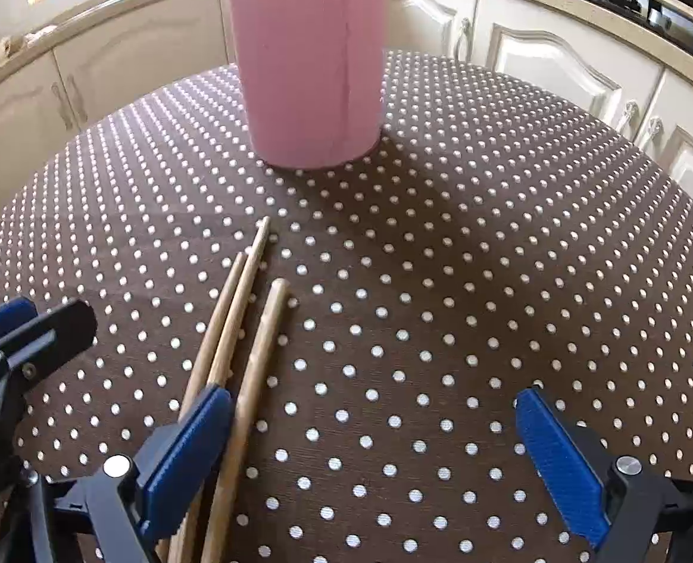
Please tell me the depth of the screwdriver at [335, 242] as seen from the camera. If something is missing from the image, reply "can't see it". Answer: can't see it
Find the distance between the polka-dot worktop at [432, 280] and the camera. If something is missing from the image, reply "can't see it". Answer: 15 centimetres.
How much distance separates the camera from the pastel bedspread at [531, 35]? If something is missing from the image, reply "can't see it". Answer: can't see it
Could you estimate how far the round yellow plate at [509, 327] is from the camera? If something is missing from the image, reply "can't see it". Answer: can't see it
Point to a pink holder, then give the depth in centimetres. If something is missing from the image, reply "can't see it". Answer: [310, 59], 15 centimetres
